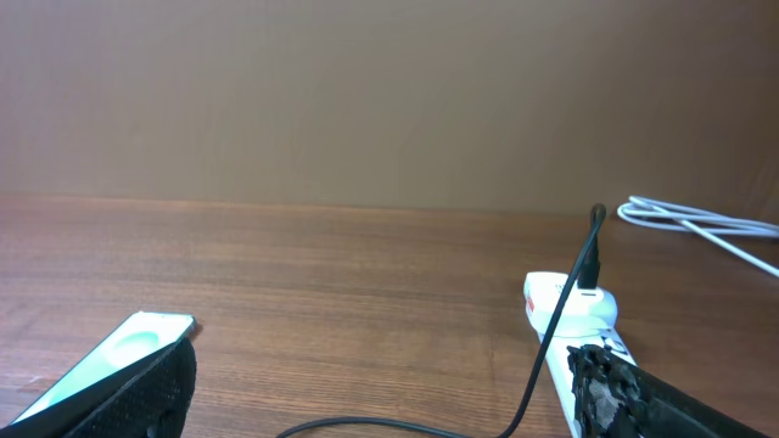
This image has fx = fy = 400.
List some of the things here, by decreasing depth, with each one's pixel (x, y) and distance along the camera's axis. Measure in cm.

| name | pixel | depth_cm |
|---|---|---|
| white coiled cable | [639, 211] | 60.3 |
| white rectangular device | [143, 333] | 36.5 |
| white power strip | [589, 316] | 32.9 |

